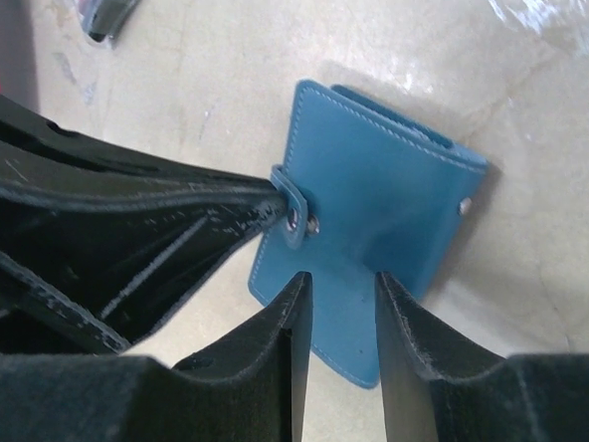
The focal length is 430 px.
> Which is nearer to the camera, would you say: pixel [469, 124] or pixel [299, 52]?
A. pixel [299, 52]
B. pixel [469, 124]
B.
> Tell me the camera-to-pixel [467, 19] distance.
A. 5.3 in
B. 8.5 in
A.
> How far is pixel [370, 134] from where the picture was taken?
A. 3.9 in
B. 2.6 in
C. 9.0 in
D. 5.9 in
D.
